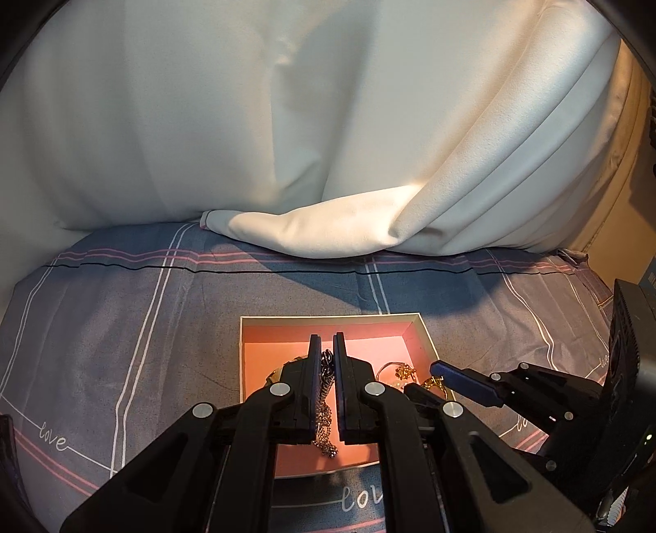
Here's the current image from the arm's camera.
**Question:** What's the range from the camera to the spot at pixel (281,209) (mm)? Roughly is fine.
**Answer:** About 383 millimetres.

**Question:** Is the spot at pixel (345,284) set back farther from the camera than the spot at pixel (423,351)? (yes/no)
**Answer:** Yes.

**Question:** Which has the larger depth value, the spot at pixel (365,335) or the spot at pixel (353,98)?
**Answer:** The spot at pixel (365,335).

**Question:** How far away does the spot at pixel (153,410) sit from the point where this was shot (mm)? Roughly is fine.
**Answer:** About 182 millimetres.

